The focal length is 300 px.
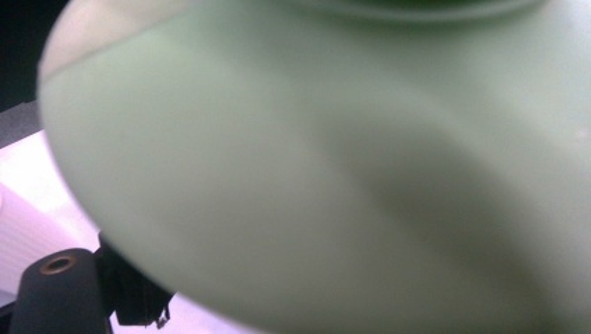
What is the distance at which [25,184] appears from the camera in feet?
1.107

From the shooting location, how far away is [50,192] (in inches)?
13.10

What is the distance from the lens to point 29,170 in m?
0.347
